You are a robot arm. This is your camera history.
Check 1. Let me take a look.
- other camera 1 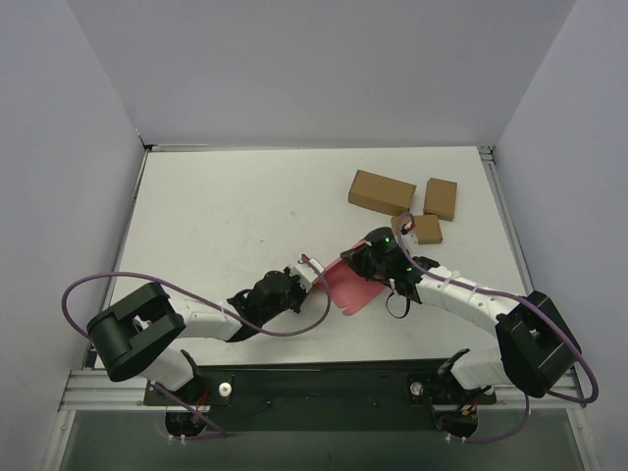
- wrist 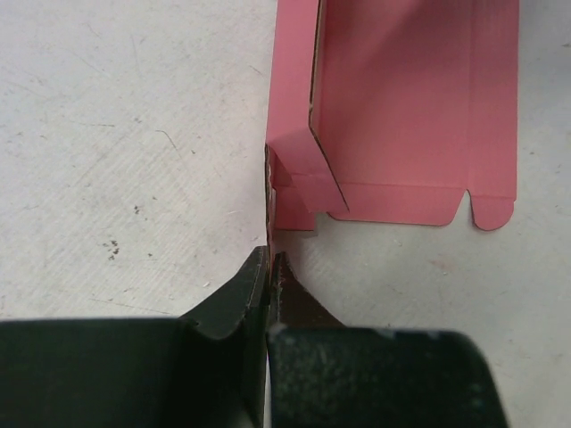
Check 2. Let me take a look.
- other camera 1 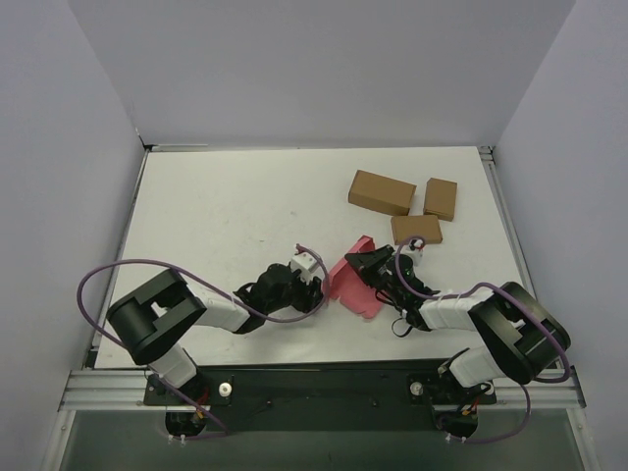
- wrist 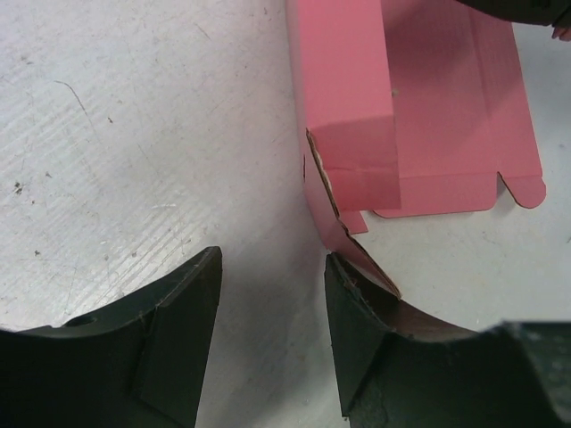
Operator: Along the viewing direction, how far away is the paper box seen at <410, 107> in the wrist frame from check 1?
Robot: about 19.2 cm
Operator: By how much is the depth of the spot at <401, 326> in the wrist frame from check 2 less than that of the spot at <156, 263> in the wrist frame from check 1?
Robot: 12.1 cm
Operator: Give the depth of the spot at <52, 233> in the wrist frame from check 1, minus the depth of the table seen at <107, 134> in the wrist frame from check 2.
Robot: 5.0 cm
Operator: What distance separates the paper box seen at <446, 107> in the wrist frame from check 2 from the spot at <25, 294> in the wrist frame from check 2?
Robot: about 22.2 cm
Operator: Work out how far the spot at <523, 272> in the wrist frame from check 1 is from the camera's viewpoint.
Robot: about 17.0 cm
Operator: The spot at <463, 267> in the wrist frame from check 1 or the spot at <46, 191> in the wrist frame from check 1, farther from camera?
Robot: the spot at <46, 191> in the wrist frame from check 1
